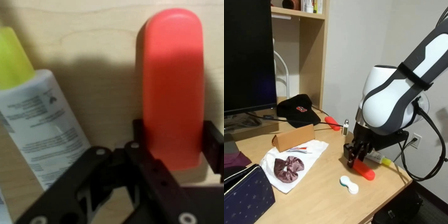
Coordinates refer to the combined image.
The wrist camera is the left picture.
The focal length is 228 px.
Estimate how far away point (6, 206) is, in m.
0.192
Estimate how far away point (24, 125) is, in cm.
13.5
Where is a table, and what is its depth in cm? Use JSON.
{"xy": [106, 18], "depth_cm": 13.9}
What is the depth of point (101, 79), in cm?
15.4
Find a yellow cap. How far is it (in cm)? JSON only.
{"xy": [5, 59], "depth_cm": 12.2}
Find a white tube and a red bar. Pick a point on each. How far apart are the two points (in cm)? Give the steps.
White tube: pixel (39, 130), depth ≈ 13.9 cm
Red bar: pixel (173, 80), depth ≈ 14.1 cm
Offset in the image plane ≈ 8.7 cm
Depth offset = 14.1 − 13.9 = 0.2 cm
Straight-line distance = √(offset in the image plane² + depth offset²) = √(8.7² + 0.2²) = 8.7 cm
